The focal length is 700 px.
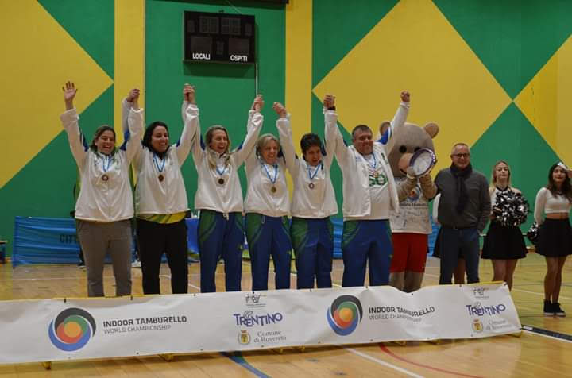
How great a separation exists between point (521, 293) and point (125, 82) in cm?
733

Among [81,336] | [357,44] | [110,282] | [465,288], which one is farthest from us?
[357,44]

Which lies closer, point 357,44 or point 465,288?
point 465,288

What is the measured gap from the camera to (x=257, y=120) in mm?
5617

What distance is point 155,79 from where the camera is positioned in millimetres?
12055

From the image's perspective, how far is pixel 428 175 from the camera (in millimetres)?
5777

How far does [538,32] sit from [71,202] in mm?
9747

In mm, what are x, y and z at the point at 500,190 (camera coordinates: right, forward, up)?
(2076, 6750, -12)

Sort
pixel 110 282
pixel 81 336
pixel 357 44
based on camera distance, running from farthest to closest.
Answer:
pixel 357 44 > pixel 110 282 > pixel 81 336

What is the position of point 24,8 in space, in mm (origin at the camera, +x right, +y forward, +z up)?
(-4327, 11508, 2987)

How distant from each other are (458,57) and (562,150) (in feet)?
9.53

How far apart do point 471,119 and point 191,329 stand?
10396mm

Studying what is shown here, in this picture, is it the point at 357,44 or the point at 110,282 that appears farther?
the point at 357,44

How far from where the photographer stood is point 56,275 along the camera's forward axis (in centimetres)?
977

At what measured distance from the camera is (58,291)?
804 centimetres

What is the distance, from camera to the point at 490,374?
14.2ft

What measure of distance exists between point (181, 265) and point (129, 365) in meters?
0.97

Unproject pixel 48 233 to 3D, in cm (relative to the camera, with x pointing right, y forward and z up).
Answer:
(-386, 1130, -73)

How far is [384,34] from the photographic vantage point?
1339 centimetres

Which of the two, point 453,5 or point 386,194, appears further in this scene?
point 453,5

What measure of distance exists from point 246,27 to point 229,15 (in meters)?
0.37

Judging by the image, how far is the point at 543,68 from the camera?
46.4ft

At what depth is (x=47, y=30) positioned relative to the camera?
11.6m
